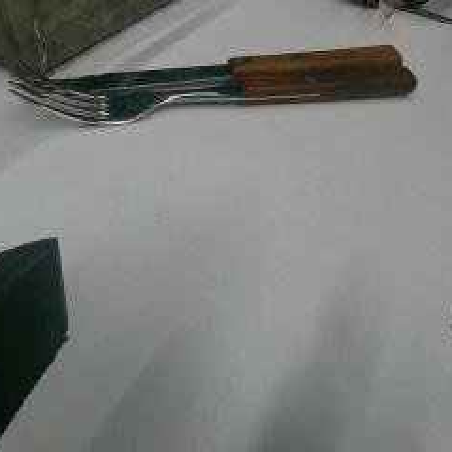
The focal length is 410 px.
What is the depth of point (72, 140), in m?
0.185
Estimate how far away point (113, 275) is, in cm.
14.6
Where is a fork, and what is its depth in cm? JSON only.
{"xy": [110, 108], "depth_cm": 19.5}
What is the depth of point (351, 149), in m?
0.198
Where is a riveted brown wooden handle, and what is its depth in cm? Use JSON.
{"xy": [381, 55], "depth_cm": 22.4}
